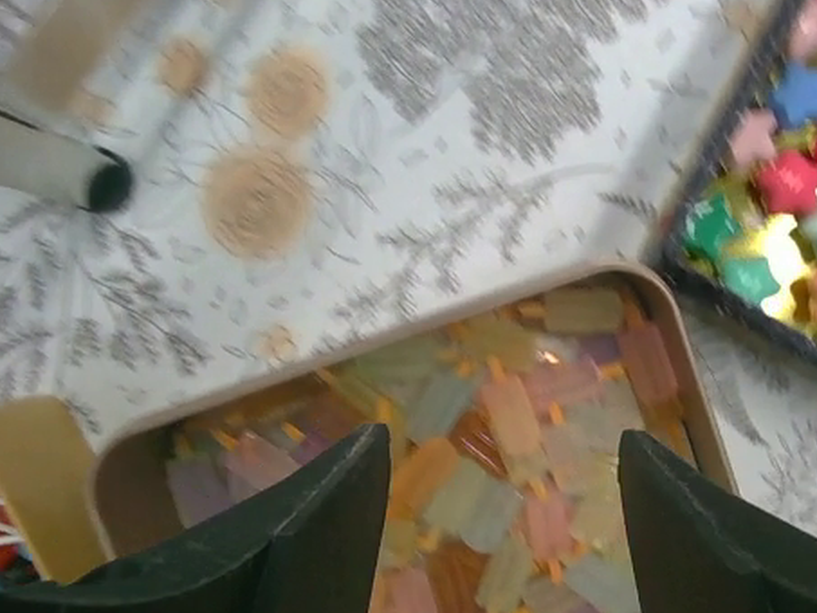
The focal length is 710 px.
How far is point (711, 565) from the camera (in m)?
0.082
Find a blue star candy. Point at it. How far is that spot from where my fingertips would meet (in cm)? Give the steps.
Where the fingertips would meet: pixel (502, 443), depth ≈ 14.9 cm
Blue star candy: pixel (801, 98), depth ≈ 23.5 cm
Ahead = object depth − fingertip depth = 23.5 − 14.9 = 8.6 cm
Right of the fingertips ≈ 9.9 cm
Down from the fingertips ≈ -10.5 cm
Straight-line distance = √(ahead² + right² + down²) = √(8.6² + 9.9² + (-10.5)²) = 16.8 cm
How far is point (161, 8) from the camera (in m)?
0.251
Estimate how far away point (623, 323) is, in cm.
24.6
